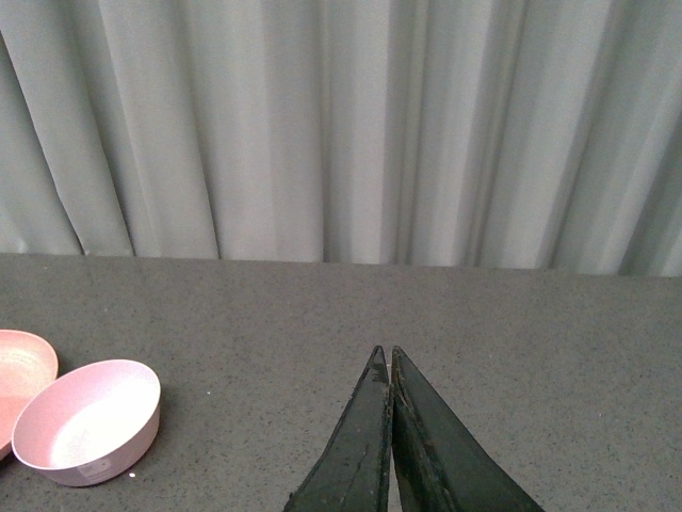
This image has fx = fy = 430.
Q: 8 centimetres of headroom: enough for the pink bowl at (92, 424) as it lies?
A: Yep
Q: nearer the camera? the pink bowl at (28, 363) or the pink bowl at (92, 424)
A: pink bowl at (92, 424)
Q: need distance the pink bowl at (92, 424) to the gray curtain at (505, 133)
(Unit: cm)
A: 65.1
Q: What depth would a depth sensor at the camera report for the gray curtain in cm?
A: 64.2
